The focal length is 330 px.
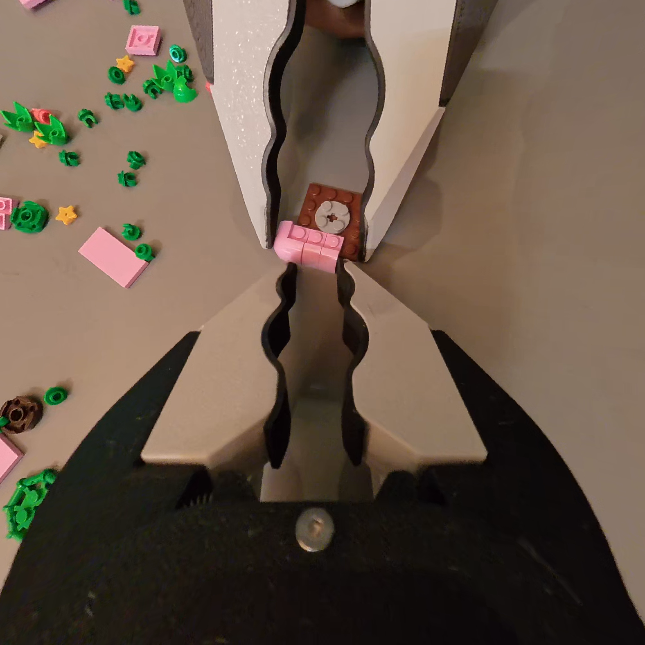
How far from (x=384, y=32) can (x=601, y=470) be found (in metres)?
0.18

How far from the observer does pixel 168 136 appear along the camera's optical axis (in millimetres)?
168

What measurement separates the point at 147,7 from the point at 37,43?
67 mm

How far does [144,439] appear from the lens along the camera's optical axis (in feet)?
0.22

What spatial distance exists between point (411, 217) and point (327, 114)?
0.07m

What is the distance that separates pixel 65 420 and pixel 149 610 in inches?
5.50

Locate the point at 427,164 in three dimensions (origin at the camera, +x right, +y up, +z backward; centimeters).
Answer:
(5.2, 7.8, -15.7)

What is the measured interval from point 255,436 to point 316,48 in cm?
20.1

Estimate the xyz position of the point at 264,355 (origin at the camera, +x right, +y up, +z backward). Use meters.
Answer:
(-0.015, -0.008, -0.088)

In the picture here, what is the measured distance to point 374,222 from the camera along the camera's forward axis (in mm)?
131

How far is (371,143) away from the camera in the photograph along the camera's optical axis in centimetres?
11.3

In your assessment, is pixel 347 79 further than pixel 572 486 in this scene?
Yes

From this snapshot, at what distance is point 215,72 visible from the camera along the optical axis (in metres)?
0.11

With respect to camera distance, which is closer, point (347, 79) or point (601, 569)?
point (601, 569)

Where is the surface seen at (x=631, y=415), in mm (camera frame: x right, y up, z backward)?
(124, -37, -136)

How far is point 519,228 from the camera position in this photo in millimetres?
150

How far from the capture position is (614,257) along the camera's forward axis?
14.5 cm

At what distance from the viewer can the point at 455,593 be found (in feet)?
0.15

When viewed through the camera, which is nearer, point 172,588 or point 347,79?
point 172,588

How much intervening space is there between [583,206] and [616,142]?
0.04m

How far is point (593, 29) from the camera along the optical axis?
0.533ft
